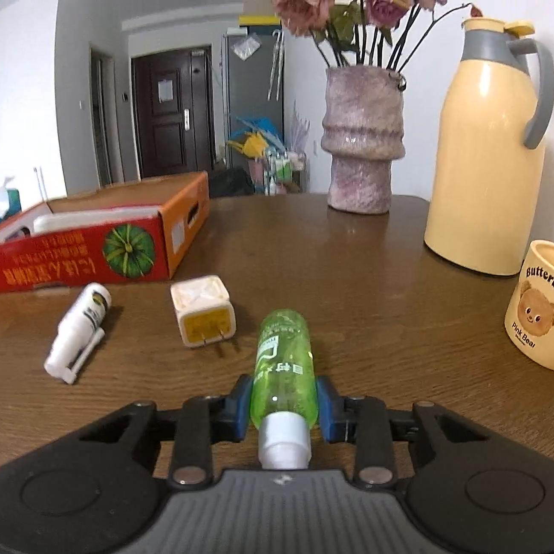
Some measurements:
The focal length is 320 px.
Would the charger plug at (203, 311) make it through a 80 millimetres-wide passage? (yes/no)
Yes.
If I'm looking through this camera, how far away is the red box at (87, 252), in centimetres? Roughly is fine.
Looks like 28 centimetres.
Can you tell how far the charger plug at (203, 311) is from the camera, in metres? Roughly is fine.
I'd estimate 0.21 metres.
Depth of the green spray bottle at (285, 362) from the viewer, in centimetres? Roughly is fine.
The camera is 13 centimetres from the green spray bottle at (285, 362).
